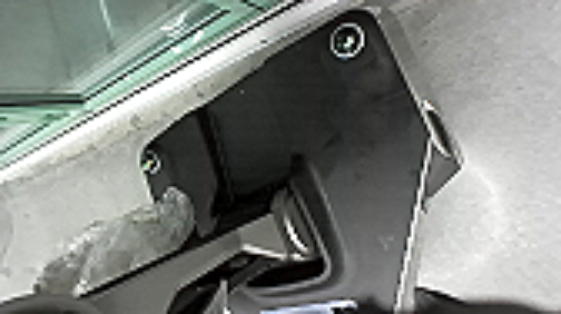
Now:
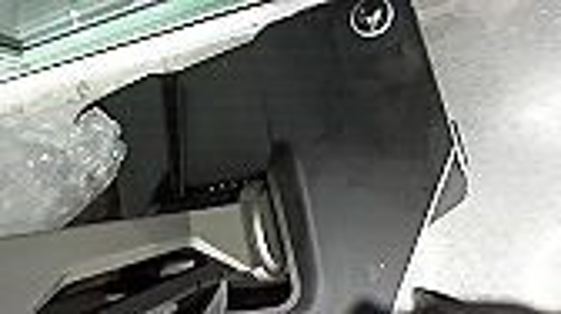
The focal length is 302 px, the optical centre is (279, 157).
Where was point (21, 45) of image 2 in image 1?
[82, 97]
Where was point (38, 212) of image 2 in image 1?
[148, 247]
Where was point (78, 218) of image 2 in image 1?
[172, 246]
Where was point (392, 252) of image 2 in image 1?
[402, 229]
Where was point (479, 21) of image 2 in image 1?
out of view
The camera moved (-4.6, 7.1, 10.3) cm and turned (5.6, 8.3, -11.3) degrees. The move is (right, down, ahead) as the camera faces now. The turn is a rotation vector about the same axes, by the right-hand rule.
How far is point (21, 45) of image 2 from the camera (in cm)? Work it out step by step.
In image 1: (82, 97)
Lens distortion: small
With the camera's turn undone = (82, 97) rotated by (-5.6, -8.3, 11.3) degrees = (33, 77)
Parallax in y = 77 - 45 = 32 px
Pixels from centre = 77 - 157 = -80 px
Depth = (focal length * move down - pixels from centre * move ahead) / parallax = (302 * 7.1 - (-80) * 10.3) / 32 = (2144.2 - (-824)) / 32 = 2968.2 / 32 = 92.8 cm
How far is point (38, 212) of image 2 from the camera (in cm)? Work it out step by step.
In image 1: (148, 247)
Lens distortion: small
With the camera's turn undone = (148, 247) rotated by (-5.6, -8.3, 11.3) degrees = (66, 254)
Parallax in y = 254 - 212 = 42 px
Pixels from centre = 254 - 157 = 97 px
Depth = (focal length * move down - pixels from centre * move ahead) / parallax = (302 * 7.1 - 97 * 10.3) / 42 = (2144.2 - 999.1) / 42 = 1145.1 / 42 = 27.3 cm
